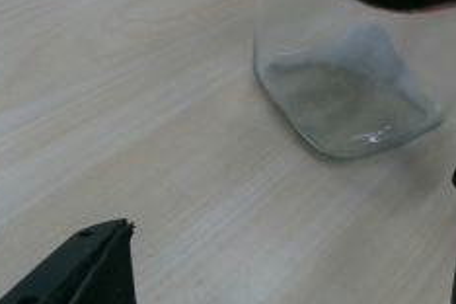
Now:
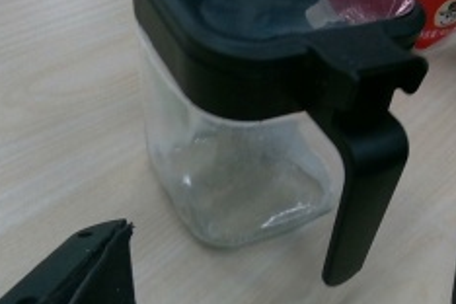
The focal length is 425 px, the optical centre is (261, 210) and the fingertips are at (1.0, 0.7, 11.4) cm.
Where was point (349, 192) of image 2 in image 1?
out of view
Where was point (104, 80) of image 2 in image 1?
[195, 7]
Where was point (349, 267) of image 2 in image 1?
out of view
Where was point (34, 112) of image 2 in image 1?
[133, 37]
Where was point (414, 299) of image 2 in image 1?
out of view
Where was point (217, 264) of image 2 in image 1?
[334, 174]
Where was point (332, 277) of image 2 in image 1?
out of view
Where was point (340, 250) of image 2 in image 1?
out of view
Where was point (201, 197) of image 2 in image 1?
[310, 114]
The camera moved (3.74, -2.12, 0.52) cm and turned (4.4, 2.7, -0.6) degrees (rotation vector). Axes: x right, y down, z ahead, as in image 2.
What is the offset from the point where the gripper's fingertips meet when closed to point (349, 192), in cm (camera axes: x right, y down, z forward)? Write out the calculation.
In image 1: out of view, so can't triangulate
Depth by eye ≈ 10.9 cm
Right of the camera = (x - centre x) · depth / focal length = (349 - 261) · 10.9 / 425 = 2.3 cm
Down from the camera = (y - centre y) · depth / focal length = (192 - 210) · 10.9 / 425 = -0.5 cm
Offset = (right, down, depth) - fingertips = (2.3, -0.5, 10.9) - (1.0, 0.7, 11.4) = (1.3, -1.2, -0.5) cm
Would the fingertips close on that exact spot? maybe
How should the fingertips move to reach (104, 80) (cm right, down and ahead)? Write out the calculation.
In image 1: (195, 7)
Lens distortion: small
Without the rotation = (195, 7) rotated by (-4.4, -2.7, 0.6) degrees = (179, 44)
Shift in x = 179 - 104 = 75 px
Pixels from centre = 179 - 261 = -82 px
Depth = (focal length · move right - pixels from centre · move ahead) / shift = (425 · 3.74 - (-82) · 0.52) / 75 = (1589.5 - (-42.64)) / 75 = 1632.14 / 75 = 21.8 cm
Right of the camera = (x - centre x) · depth / focal length = (104 - 261) · 21.8 / 425 = -8.1 cm
Down from the camera = (y - centre y) · depth / focal length = (80 - 210) · 21.8 / 425 = -6.7 cm
Offset = (right, down, depth) - fingertips = (-8.1, -6.7, 21.8) - (1.0, 0.7, 11.4) = (-9.1, -7.4, 10.4) cm
Would the fingertips close on that exact spot? no
